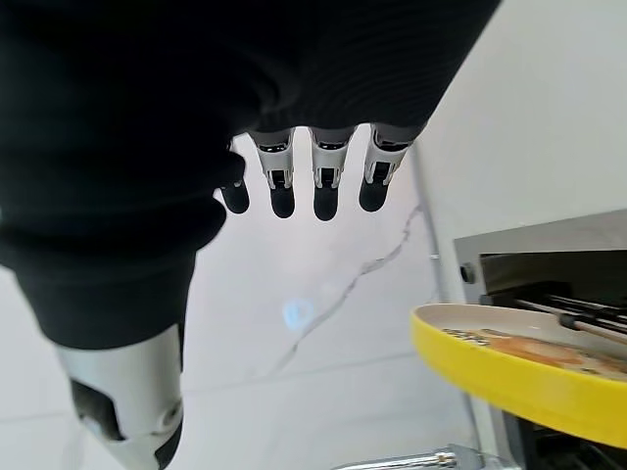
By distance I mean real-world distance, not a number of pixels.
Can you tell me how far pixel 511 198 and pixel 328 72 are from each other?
322 mm

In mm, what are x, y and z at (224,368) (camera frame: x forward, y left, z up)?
(568, 135, -215)

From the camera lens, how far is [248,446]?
0.557 meters

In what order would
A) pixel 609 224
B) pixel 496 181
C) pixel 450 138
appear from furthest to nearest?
pixel 450 138
pixel 496 181
pixel 609 224

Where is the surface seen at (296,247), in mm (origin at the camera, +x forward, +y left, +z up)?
(585, 4, 8)

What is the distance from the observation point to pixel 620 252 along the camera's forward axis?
20.2cm

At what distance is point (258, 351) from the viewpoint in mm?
573

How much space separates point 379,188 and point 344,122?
8.6cm

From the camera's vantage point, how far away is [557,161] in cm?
24.2

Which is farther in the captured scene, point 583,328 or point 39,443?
point 39,443

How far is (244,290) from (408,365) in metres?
0.322

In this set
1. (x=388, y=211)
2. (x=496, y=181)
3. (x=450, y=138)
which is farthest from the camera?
(x=388, y=211)

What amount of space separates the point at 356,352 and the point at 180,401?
0.512 metres

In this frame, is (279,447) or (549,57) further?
(279,447)

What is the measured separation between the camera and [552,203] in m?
0.255

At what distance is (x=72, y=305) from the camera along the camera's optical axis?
5.6cm

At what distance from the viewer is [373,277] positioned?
1.868 feet

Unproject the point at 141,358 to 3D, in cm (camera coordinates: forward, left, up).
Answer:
(7.0, 3.5, -2.4)

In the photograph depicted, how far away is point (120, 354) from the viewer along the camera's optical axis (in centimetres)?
6.5

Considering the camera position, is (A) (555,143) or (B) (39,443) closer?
(A) (555,143)

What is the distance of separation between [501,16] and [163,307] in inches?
15.16

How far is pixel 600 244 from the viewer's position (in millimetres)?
204

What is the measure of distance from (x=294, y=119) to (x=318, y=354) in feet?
1.734
